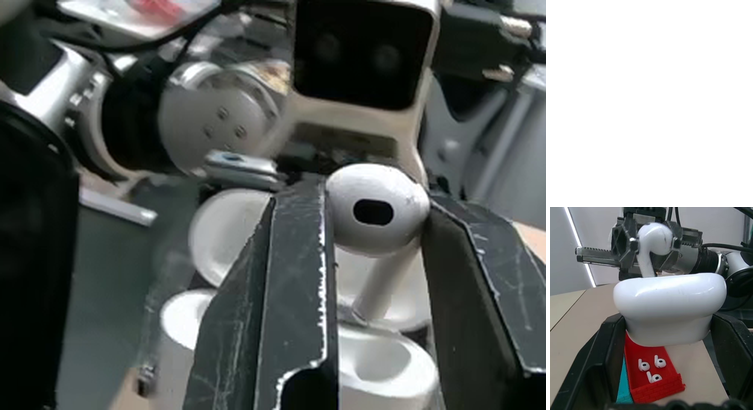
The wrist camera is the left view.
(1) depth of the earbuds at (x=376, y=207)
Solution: 9.7 cm.
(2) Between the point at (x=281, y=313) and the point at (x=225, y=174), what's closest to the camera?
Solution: The point at (x=281, y=313).
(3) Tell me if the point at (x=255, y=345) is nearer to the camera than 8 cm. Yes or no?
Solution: Yes.
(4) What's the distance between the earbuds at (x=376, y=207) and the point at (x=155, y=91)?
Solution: 22.1 cm.
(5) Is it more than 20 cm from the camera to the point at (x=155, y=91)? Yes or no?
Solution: Yes.
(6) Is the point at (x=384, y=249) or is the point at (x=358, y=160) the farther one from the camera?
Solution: The point at (x=358, y=160).
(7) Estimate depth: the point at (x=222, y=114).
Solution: 27.0 cm.
